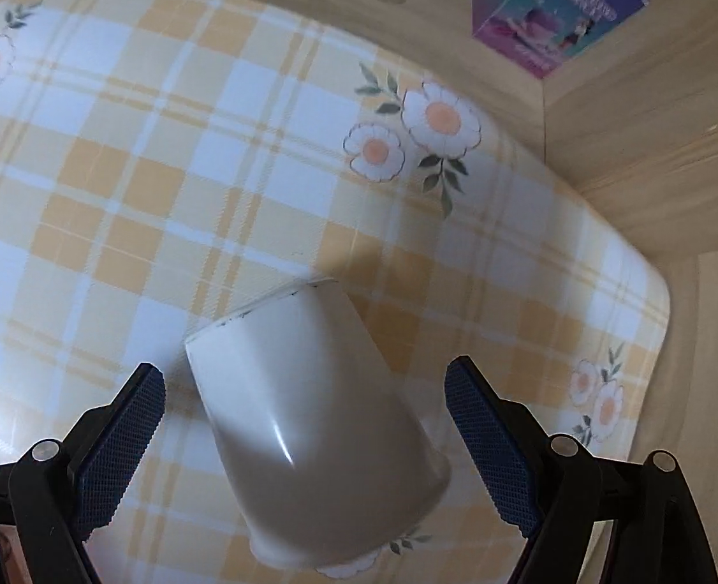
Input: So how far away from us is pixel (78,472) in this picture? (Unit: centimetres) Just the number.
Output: 6.0
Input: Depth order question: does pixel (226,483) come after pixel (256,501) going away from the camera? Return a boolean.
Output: True
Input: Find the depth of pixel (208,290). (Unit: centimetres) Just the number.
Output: 13.0
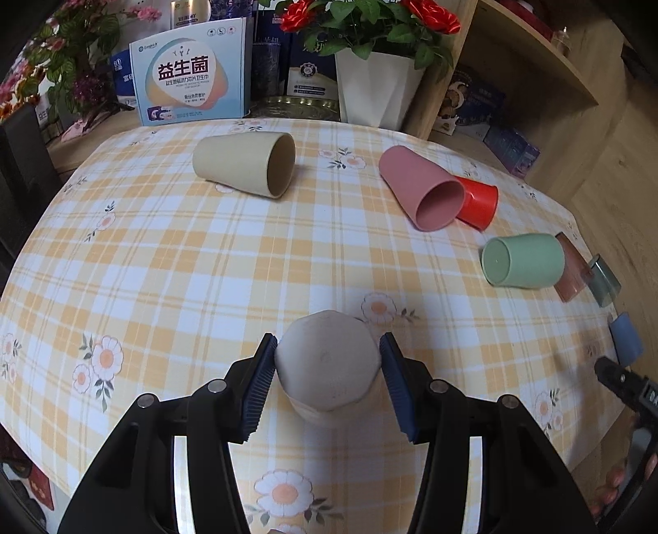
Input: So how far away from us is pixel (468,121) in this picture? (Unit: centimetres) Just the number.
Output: 58.7
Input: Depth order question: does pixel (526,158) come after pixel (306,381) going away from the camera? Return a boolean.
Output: True
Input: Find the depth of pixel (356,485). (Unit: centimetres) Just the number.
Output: 12.7
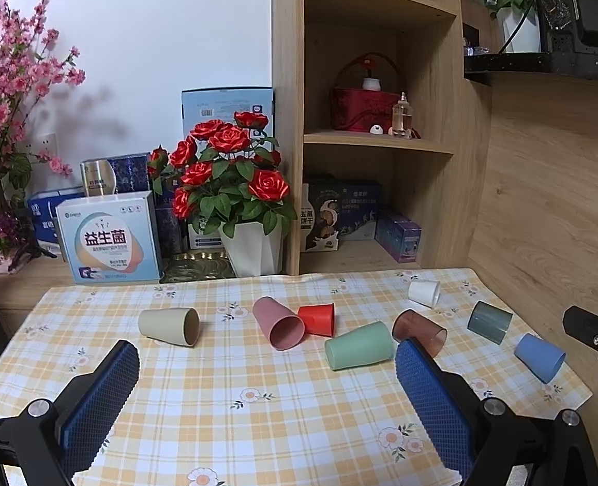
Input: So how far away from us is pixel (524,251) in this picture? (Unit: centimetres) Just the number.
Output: 65.6
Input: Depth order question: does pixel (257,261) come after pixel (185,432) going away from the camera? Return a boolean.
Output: True
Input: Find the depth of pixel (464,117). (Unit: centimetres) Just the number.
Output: 70.9
